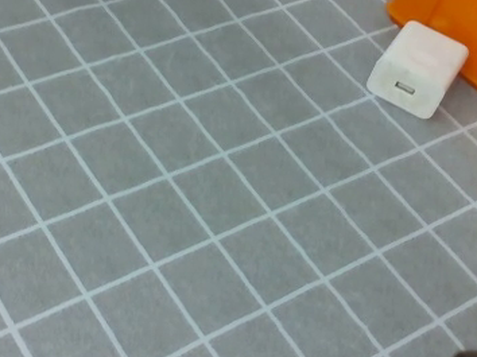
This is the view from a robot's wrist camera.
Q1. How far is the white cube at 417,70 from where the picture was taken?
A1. 52.5 cm

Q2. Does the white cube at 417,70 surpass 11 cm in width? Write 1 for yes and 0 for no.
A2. 0

